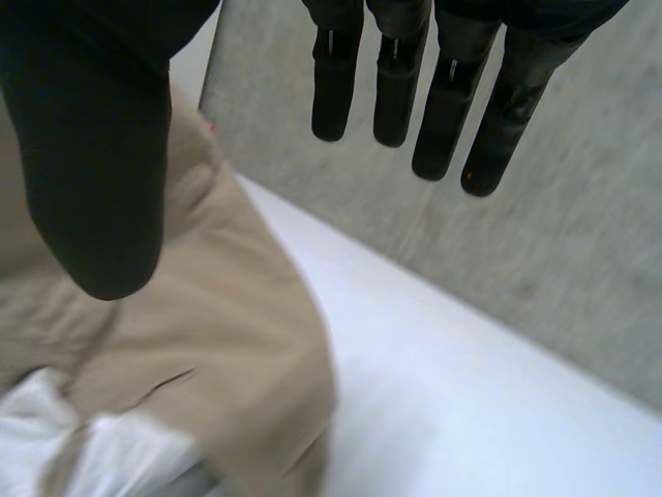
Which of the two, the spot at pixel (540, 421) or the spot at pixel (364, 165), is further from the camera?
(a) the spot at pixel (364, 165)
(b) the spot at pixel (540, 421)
(a)

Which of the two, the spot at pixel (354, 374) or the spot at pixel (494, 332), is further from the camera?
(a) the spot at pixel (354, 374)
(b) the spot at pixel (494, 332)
(b)

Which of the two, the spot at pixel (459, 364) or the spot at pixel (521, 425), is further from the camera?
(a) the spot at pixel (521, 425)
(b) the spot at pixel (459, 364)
(b)

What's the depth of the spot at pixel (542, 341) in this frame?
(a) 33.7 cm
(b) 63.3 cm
(b)

